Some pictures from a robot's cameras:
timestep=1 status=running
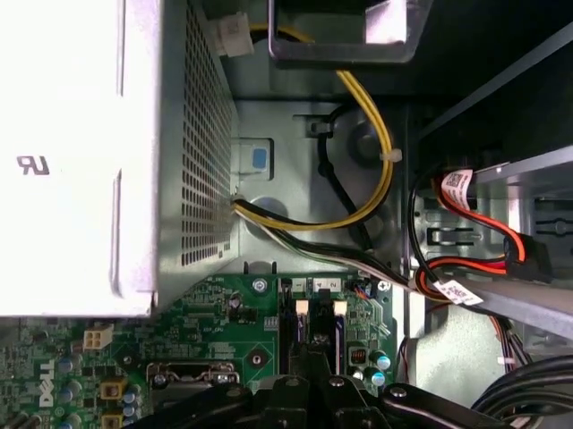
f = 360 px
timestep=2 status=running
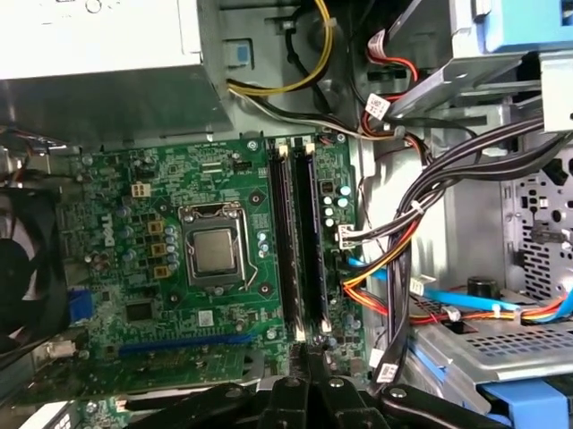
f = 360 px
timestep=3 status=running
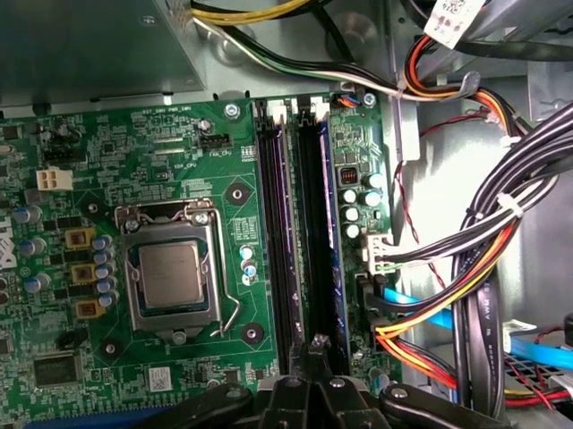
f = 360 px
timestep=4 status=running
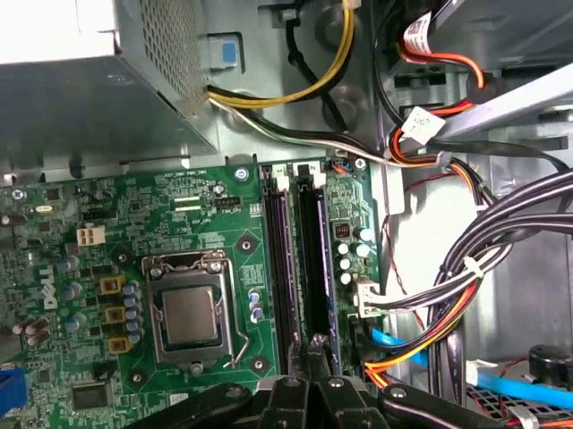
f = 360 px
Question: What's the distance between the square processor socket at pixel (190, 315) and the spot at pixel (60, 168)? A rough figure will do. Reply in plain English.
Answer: The distance from the square processor socket at pixel (190, 315) to the spot at pixel (60, 168) is 5 inches.

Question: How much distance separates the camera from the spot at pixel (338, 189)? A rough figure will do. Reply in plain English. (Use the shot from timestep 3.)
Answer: The spot at pixel (338, 189) appears at a camera distance of 7 inches.

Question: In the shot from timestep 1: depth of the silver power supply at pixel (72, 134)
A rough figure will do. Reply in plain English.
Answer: The silver power supply at pixel (72, 134) sits 3 inches from the camera.

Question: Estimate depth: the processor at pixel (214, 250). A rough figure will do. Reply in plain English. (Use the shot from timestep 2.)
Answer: The scene depth at the processor at pixel (214, 250) is 11 inches.

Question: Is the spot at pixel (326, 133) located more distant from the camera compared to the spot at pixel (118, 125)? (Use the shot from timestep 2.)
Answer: yes

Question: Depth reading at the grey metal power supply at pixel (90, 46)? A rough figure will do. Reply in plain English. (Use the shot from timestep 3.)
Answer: Measured from the camera, the grey metal power supply at pixel (90, 46) is 5 inches away.

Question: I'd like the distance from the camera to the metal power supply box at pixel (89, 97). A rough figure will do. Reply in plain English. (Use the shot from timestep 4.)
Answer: The metal power supply box at pixel (89, 97) sits 4 inches from the camera.

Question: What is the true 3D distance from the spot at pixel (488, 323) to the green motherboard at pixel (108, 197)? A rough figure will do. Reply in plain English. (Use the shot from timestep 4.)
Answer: The real-world distance between the spot at pixel (488, 323) and the green motherboard at pixel (108, 197) is approximately 10 inches.

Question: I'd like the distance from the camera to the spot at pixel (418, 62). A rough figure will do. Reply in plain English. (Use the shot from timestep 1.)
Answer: The image puts the spot at pixel (418, 62) at a depth of 6 inches.

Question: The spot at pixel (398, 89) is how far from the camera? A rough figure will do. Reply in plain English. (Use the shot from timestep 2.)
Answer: Measured from the camera, the spot at pixel (398, 89) is 12 inches away.

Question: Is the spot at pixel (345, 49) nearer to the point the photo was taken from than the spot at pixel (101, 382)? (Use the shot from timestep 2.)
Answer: no

